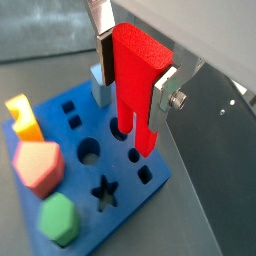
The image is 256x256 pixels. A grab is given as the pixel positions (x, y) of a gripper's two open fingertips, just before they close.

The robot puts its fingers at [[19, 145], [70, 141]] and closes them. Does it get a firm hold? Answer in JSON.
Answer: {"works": false, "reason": "slips"}

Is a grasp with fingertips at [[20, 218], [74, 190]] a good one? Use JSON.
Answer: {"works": false, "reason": "slips"}

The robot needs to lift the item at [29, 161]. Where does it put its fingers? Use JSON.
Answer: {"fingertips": [[22, 194], [66, 149]]}

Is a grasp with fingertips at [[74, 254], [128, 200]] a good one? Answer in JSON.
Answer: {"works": false, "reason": "slips"}

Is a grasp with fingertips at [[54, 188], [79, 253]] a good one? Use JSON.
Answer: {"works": true}

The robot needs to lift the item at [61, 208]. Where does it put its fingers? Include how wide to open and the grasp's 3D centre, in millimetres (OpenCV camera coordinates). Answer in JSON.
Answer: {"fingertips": [[45, 250], [77, 197]], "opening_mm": 60, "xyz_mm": [-85, 96, 211]}

